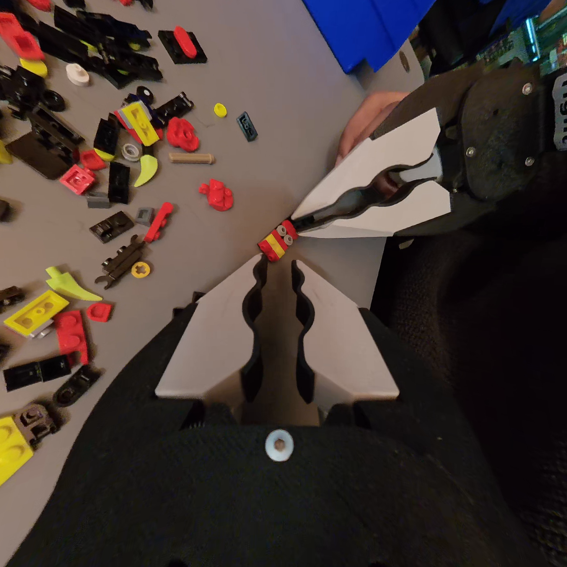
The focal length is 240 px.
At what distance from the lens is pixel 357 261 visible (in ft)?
0.76

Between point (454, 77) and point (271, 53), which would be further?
point (271, 53)

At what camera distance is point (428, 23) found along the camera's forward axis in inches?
61.68

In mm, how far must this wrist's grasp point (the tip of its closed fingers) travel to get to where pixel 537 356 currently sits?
191

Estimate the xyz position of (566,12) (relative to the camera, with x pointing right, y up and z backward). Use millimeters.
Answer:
(4284, 4100, -3604)

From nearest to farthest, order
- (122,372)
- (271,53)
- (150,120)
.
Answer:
(122,372)
(150,120)
(271,53)

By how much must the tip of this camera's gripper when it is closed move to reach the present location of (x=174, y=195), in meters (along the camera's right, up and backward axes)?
(-0.061, 0.034, 0.020)

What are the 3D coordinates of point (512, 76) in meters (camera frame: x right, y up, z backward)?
(0.129, 0.117, -0.134)

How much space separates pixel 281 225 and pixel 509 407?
199 mm

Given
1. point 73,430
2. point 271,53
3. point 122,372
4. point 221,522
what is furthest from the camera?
point 271,53

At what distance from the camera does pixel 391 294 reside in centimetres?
24.0

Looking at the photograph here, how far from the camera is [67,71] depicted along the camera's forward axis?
0.352 ft

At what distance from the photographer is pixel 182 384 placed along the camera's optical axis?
66 mm

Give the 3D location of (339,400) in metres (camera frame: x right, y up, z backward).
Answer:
(0.016, -0.033, -0.066)

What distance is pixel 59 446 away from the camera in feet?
0.30

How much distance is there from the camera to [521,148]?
147 mm

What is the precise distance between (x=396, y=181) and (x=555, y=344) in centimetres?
16.2

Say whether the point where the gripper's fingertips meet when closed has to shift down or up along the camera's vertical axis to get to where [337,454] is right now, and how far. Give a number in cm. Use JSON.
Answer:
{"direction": "down", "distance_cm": 4.9}

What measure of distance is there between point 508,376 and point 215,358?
21.1cm

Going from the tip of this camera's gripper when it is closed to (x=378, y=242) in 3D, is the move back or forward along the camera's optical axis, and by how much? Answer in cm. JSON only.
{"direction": "forward", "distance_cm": 11.2}

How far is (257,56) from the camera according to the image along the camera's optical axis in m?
0.19

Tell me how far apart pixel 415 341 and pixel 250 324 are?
0.17 m

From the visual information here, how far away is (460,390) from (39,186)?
10.91 inches

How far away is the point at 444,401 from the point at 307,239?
149mm

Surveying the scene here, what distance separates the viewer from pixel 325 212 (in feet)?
0.69

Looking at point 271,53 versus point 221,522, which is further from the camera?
point 271,53

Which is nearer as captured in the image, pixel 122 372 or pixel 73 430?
pixel 122 372
